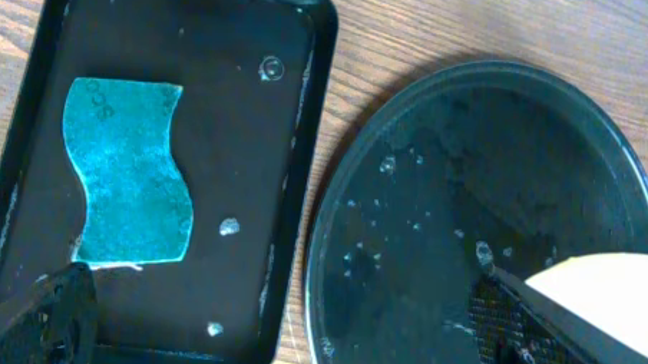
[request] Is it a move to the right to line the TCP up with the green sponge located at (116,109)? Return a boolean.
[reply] False
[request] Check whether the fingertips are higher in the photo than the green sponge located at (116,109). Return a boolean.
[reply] False.
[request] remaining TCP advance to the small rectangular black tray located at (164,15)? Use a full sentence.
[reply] Along the tool axis, the small rectangular black tray located at (164,15) sits beyond the tool tip by 26.1 centimeters.
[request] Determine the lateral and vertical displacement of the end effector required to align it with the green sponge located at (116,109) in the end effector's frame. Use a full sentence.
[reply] To line the gripper up with the green sponge located at (116,109) in its own frame, it should move 10.4 centimeters left and 4.6 centimeters down.
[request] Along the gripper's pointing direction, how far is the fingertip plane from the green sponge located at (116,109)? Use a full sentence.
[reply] Along the tool axis, the green sponge located at (116,109) sits beyond the tool tip by 19.3 centimeters.
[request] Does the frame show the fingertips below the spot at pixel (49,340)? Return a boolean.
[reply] False.
